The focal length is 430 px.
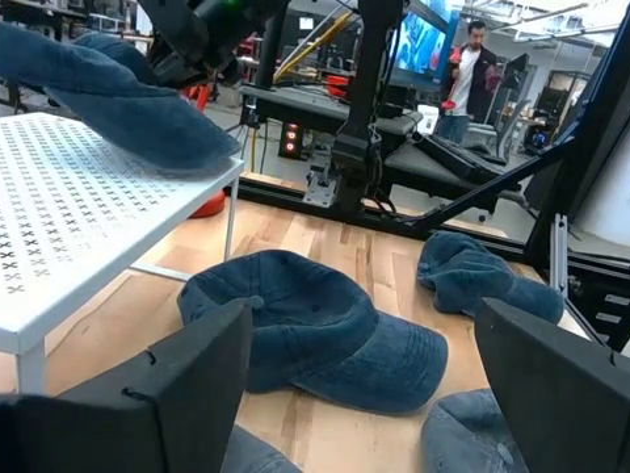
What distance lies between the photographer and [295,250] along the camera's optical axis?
0.693 meters

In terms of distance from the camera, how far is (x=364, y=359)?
37.6cm

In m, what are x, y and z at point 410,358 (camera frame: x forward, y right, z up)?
(0.381, 0.086, -0.110)

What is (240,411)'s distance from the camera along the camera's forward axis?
13.16 inches

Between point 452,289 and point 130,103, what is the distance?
1.487 ft

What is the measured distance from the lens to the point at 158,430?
0.061m

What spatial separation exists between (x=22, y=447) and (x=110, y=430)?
13 mm

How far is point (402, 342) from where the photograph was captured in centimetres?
38.8

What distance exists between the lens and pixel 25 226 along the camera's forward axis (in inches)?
9.32

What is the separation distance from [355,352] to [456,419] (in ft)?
0.327

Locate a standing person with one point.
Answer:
(469, 72)

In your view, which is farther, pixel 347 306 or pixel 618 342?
pixel 618 342

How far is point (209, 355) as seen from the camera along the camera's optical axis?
7.9 centimetres

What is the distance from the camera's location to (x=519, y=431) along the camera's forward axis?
0.279 ft

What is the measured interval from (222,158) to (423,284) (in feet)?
1.271

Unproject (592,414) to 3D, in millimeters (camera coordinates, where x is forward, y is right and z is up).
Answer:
(64, 43, -28)

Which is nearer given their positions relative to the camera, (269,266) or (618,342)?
(269,266)

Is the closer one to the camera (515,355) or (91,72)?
(515,355)
